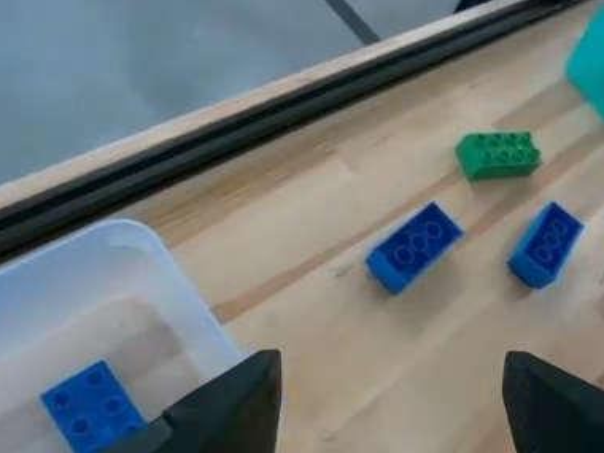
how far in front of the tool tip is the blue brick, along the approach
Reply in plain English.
Estimated 4.7 in.
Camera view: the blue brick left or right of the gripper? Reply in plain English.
Pretty sure it's left.
